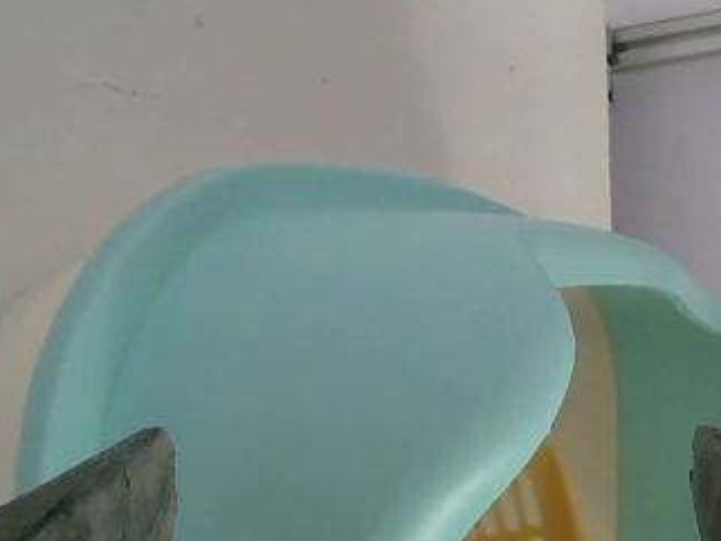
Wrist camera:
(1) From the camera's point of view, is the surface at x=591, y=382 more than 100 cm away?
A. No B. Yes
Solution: A
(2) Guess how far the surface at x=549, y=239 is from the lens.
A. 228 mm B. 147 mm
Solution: A
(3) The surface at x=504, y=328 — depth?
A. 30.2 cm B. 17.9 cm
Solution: B
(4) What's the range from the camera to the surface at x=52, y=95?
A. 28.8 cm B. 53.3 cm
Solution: A
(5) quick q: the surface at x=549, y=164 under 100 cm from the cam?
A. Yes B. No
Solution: A
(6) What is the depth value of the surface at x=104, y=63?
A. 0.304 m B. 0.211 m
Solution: A
